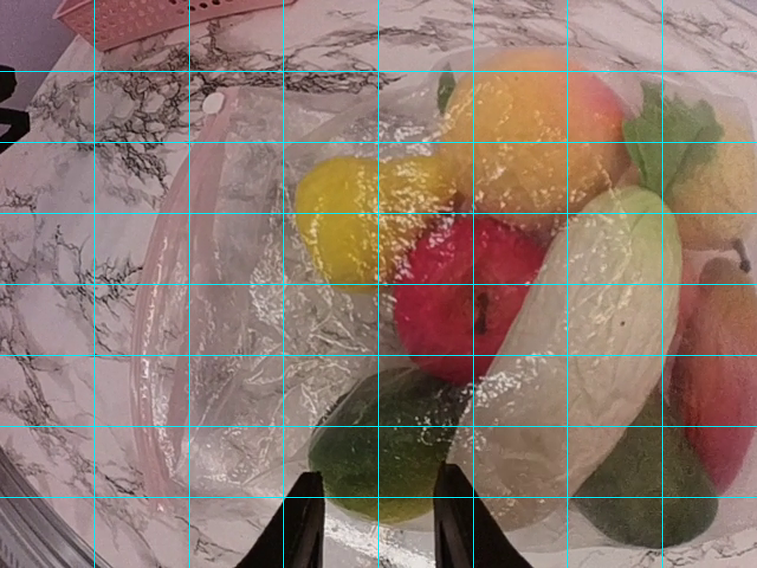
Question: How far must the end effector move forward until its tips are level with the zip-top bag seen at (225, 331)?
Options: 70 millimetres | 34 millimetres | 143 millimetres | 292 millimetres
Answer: 143 millimetres

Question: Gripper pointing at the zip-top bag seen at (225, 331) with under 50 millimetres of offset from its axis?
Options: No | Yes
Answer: No

